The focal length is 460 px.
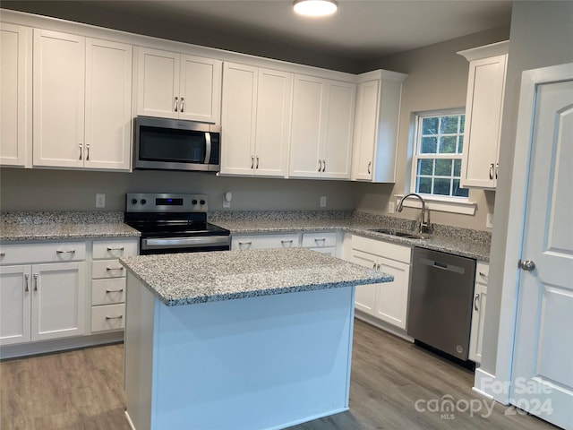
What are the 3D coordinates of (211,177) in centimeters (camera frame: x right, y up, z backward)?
(-69, 34, -429)

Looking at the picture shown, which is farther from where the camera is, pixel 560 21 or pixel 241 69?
pixel 241 69

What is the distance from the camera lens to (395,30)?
385 centimetres

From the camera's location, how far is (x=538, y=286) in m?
2.66

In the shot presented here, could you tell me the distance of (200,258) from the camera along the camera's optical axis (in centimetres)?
245

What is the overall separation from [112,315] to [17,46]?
1983mm

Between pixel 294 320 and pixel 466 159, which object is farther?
pixel 466 159

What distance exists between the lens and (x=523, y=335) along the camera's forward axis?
2732 mm

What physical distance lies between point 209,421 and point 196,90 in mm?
2571

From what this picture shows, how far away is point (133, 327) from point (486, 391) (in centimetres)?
219

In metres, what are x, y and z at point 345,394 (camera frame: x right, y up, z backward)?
(0.33, -1.01, -2.61)

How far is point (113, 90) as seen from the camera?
3482mm

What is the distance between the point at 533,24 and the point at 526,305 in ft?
5.31

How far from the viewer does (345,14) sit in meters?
3.53

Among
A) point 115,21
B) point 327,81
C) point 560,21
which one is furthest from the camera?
point 327,81

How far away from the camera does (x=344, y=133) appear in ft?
15.1

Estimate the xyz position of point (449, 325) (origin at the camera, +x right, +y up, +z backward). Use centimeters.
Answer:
(119, -80, -337)

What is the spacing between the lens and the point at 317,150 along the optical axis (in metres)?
4.45

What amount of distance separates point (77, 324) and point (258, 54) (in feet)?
9.25

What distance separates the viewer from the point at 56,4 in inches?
139

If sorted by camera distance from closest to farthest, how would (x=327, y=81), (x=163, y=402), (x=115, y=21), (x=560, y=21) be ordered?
1. (x=163, y=402)
2. (x=560, y=21)
3. (x=115, y=21)
4. (x=327, y=81)

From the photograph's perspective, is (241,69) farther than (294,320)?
Yes

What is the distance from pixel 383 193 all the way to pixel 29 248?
3192mm
